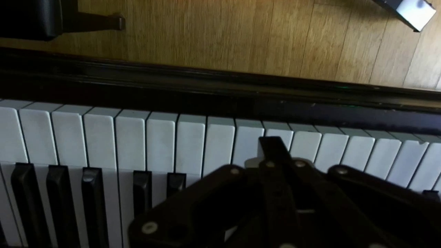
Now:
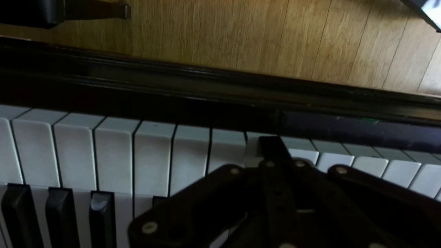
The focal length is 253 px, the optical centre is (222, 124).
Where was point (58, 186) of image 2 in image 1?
[56, 164]
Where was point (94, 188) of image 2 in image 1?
[85, 165]
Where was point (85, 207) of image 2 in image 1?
[79, 180]
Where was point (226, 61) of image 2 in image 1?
[217, 66]
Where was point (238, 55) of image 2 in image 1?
[228, 60]
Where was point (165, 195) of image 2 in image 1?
[143, 169]
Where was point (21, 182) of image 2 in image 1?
[26, 161]
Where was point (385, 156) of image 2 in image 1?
[319, 131]
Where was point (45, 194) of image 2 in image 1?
[45, 171]
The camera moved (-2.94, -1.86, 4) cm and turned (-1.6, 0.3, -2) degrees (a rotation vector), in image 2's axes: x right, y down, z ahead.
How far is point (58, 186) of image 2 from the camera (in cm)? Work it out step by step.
In image 1: (56, 164)
Lens distortion: small
Corrected for the turn = (56, 164) rotated by (1.6, -0.3, 2) degrees = (54, 151)
Shift in y = 151 − 186 = -35 px
Pixels from centre = 151 − 124 = 27 px
Depth = (focal length × move down − pixels from centre × move ahead) ÷ shift = (253 × (-1.86) − 27 × 4) ÷ (-35) = (-470.58 − 108) ÷ (-35) = -578.58 ÷ (-35) = 16.5 cm
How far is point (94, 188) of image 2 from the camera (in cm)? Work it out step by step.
In image 1: (85, 165)
Lens distortion: small
Corrected for the turn = (85, 165) rotated by (1.6, -0.3, 2) degrees = (83, 153)
Shift in y = 153 − 188 = -35 px
Pixels from centre = 153 − 124 = 29 px
Depth = (focal length × move down − pixels from centre × move ahead) ÷ shift = (253 × (-1.86) − 29 × 4) ÷ (-35) = (-470.58 − 116) ÷ (-35) = -586.58 ÷ (-35) = 16.8 cm
